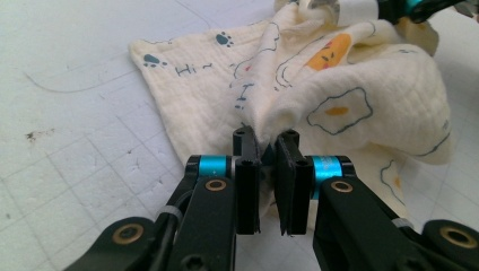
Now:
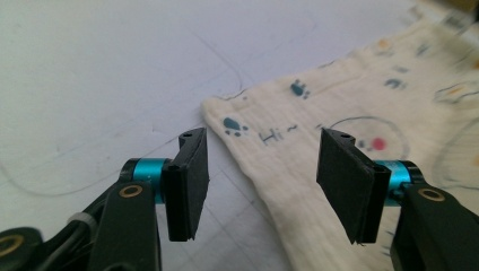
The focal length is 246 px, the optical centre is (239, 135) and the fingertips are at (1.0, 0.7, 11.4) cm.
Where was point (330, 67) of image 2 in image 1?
[256, 25]
